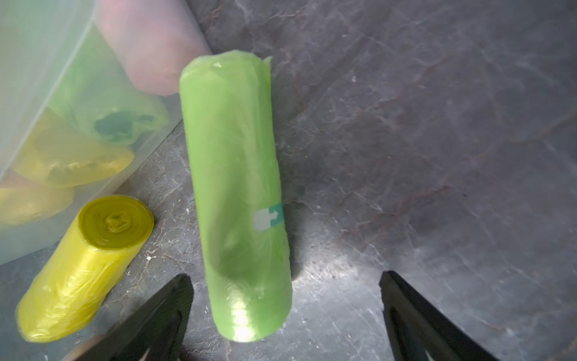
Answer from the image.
Prompt: How far sideways, vertically and forward or back is the green roll seen at column 225, row 81 from the tool tip, in cm?
Response: 3.0 cm left / 8.2 cm up / 4.5 cm forward

Prompt: How far from the camera would you say the yellow roll seen at column 107, row 235 is, in cm?
Response: 14.4 cm

Prompt: is the yellow roll seen at column 107, row 235 left of the jaws
True or false?
Response: True

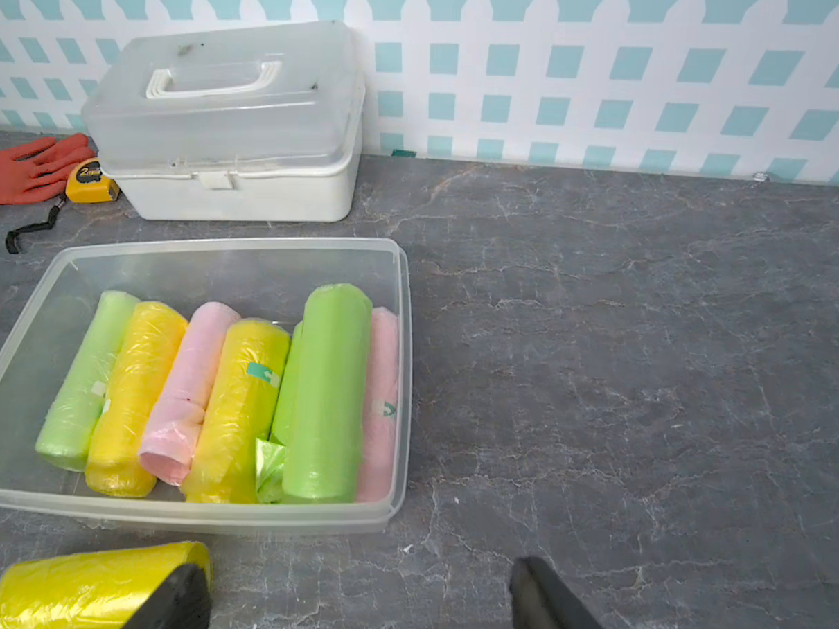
Prompt: How far from the camera would you say the green roll seen at column 76, row 406 is, in cm?
Response: 36.4 cm

Prompt: is the storage box seen at column 261, row 273 left of the jaws
True or false?
Response: True

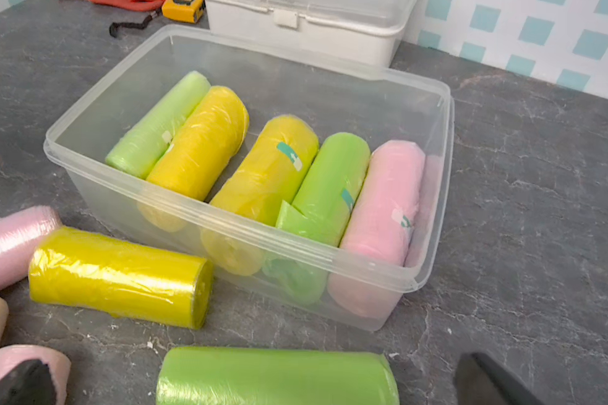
Prompt: How far from the camera would you say the green roll seen at column 278, row 399 is, in cm?
Response: 24.4 cm

Prompt: is the yellow roll seen at column 88, row 270 left of the jaws
True or false?
Response: True

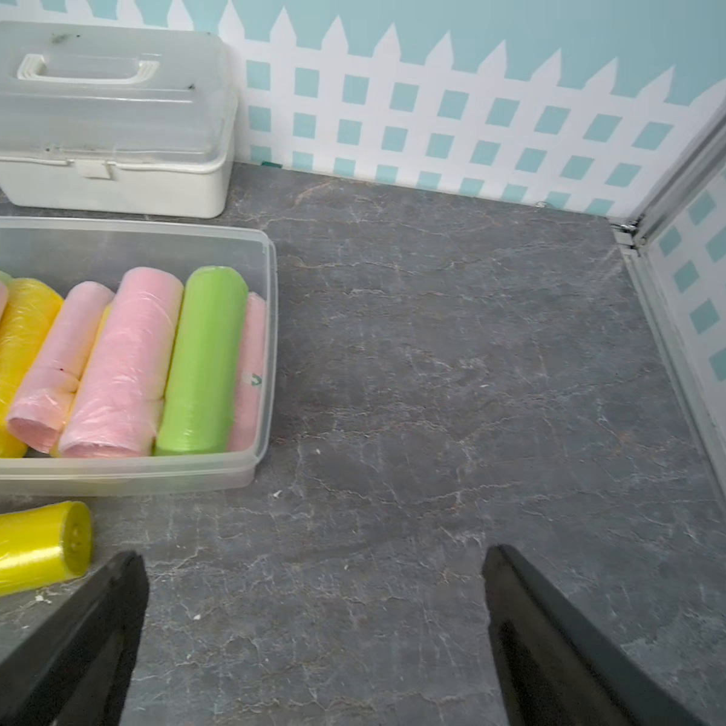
Prompt: How far from the camera would you say the storage box seen at column 63, row 253 is, in cm?
Response: 37.0 cm

Prompt: is the storage box seen at column 63, row 253 left of the jaws
True or false?
Response: True

